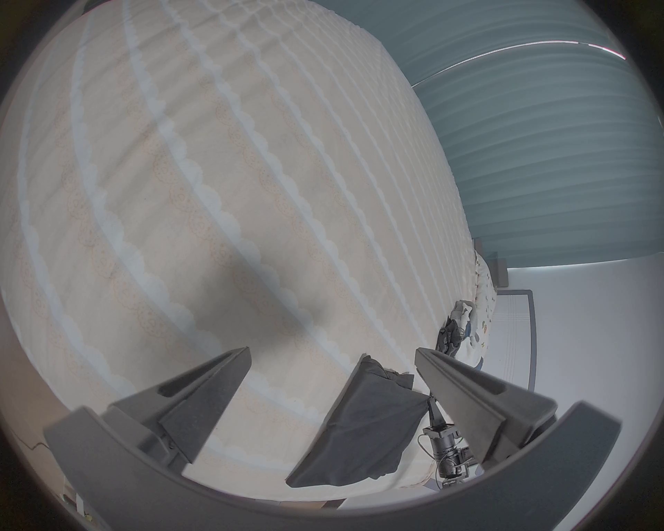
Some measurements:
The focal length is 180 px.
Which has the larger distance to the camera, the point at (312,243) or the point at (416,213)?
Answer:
the point at (416,213)
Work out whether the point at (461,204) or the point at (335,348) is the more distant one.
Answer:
the point at (461,204)
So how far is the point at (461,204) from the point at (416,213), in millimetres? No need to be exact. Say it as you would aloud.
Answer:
eight hundred sixty-seven millimetres
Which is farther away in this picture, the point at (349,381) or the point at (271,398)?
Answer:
the point at (349,381)
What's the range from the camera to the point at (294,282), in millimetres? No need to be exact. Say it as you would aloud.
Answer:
one hundred seventy-five millimetres
